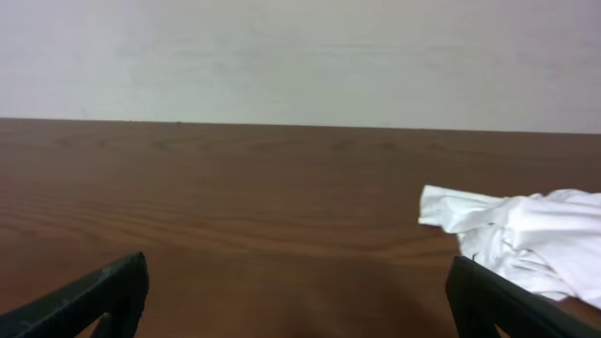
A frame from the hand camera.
Forward gap along the gripper's axis between gripper tips and the white garment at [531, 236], in centimeters?
about 17.3 cm
Tell me which way, left or right, the TCP should go for the white garment.
right
